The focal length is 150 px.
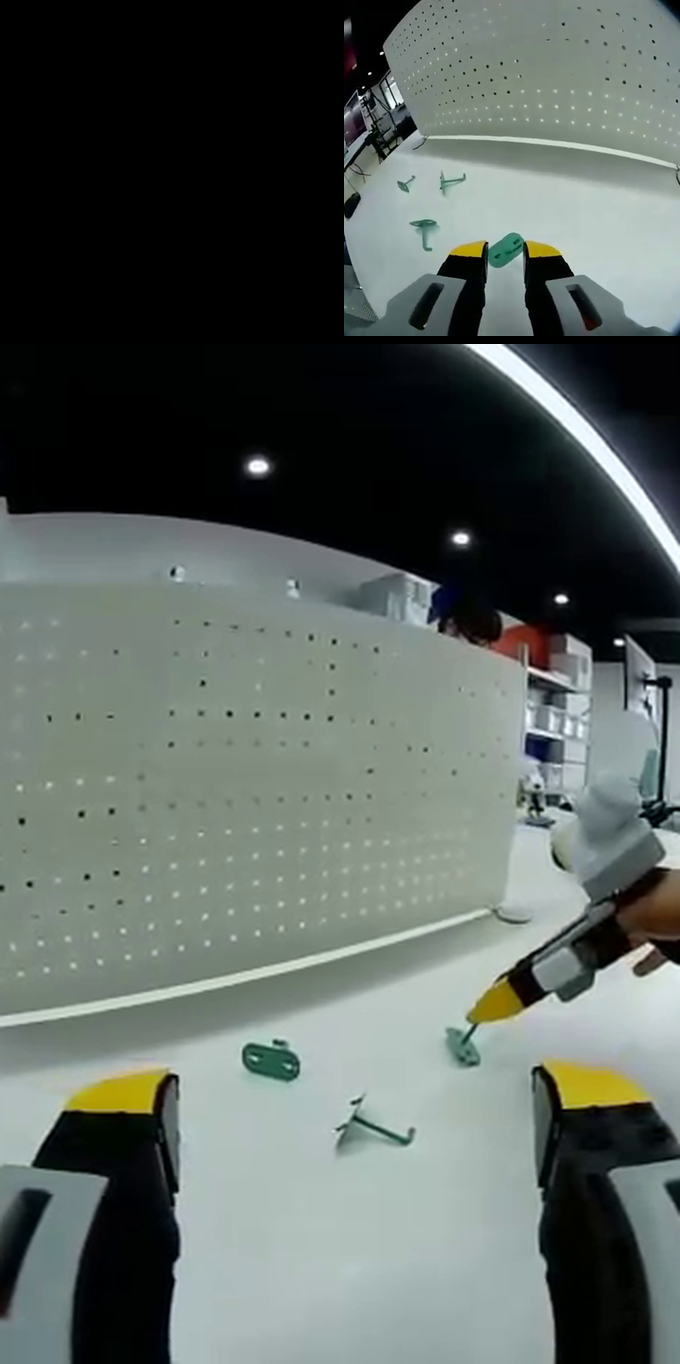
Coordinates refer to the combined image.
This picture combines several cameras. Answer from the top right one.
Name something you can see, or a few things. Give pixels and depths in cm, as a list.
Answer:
- green plate (505,249): 13.7 cm

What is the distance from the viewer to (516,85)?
0.677ft

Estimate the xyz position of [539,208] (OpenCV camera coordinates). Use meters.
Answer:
(0.034, 0.049, 0.176)

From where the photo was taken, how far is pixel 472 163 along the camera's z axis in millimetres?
267

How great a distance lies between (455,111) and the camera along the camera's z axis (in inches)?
11.56

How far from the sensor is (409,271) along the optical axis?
0.127 metres

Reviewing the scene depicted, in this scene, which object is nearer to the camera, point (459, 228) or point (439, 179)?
point (459, 228)

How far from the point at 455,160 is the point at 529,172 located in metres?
0.155

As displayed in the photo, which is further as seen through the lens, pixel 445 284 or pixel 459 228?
pixel 459 228

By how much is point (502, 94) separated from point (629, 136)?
0.734 ft

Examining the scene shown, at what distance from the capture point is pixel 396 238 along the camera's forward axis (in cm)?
16.9

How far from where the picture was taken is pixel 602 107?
0.175 m

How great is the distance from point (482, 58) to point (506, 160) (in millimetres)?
182

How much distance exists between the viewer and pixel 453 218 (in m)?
0.186

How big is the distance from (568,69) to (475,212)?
0.234 m

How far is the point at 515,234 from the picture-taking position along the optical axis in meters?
0.148

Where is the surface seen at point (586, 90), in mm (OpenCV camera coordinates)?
(106, -109, 169)
